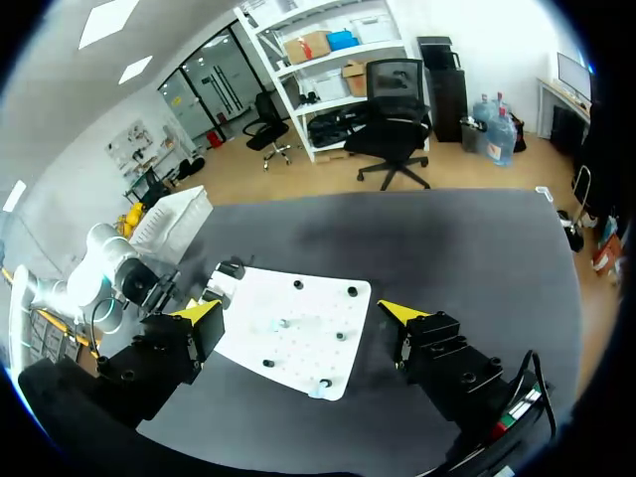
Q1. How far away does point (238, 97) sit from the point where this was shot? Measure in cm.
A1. I'd estimate 349.0 cm.

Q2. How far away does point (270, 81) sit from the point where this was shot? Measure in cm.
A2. I'd estimate 310.1 cm.

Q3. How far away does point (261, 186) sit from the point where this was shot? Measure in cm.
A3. I'd estimate 215.7 cm.

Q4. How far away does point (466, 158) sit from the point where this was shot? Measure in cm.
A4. I'd estimate 131.3 cm.

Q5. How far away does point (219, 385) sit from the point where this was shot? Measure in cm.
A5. I'd estimate 23.5 cm.

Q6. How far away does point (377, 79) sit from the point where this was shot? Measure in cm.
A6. I'd estimate 115.3 cm.

